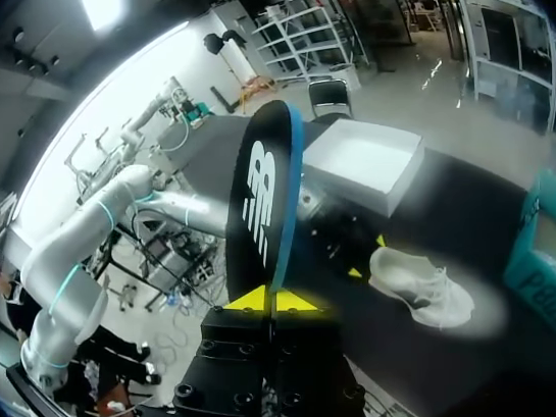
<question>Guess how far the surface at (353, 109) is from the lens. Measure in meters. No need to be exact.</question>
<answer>about 2.49 m</answer>
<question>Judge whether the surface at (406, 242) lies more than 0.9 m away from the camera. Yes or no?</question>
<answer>no</answer>
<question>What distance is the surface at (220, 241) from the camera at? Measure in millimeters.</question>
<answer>about 2005 mm</answer>
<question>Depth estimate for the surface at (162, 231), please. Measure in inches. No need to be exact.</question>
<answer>about 85 in</answer>
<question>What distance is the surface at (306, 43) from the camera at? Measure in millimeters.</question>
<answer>about 3400 mm</answer>
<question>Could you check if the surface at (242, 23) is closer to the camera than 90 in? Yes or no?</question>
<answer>no</answer>
